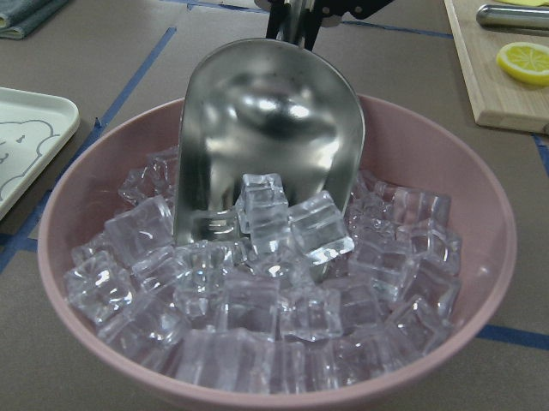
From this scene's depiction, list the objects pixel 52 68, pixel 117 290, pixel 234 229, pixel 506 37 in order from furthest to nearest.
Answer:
1. pixel 506 37
2. pixel 52 68
3. pixel 234 229
4. pixel 117 290

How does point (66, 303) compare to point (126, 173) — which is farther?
point (126, 173)

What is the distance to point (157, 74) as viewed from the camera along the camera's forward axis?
1.358 feet

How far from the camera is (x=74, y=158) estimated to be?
32.9 centimetres

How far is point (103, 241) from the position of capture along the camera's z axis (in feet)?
0.635

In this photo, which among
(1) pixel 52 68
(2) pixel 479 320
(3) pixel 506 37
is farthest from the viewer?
(3) pixel 506 37

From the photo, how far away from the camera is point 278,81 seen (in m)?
0.222

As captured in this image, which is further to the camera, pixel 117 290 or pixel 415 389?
pixel 415 389

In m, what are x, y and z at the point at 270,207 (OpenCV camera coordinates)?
(-0.002, 0.000, 0.205)

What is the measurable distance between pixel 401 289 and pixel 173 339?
0.111m

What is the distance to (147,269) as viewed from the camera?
0.191 metres

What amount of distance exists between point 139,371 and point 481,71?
434 millimetres

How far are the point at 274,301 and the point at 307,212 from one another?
0.169 feet

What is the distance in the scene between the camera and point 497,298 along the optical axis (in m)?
0.160

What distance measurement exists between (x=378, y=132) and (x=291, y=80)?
6.3cm

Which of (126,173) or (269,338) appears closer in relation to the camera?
(269,338)

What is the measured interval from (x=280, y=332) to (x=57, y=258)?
0.330 feet

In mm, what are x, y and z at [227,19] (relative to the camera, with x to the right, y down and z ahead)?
(-59, -237, 501)

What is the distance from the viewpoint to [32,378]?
218 mm

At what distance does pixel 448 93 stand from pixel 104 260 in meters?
0.377

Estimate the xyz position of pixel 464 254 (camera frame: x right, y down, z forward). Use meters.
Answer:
(0.098, 0.024, 0.207)

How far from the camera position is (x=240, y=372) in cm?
15.7

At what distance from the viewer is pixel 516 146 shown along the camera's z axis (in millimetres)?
366
